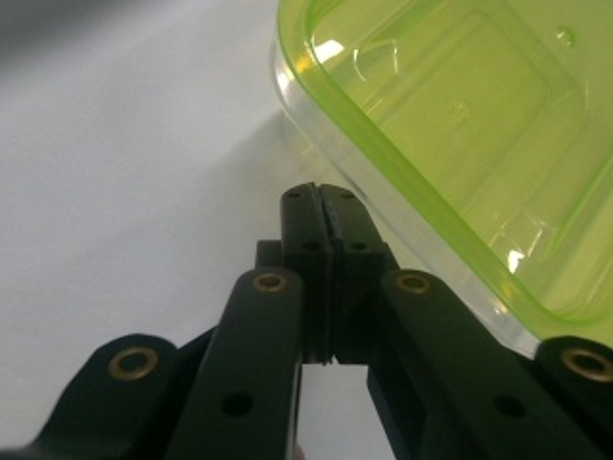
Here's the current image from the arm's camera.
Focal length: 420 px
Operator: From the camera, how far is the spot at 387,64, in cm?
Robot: 16.1
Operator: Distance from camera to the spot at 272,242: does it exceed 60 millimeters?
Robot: yes
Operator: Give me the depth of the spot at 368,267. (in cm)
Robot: 8.5
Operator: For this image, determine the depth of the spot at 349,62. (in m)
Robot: 0.152
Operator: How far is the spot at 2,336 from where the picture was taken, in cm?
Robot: 10.0
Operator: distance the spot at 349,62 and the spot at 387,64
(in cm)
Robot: 1.8
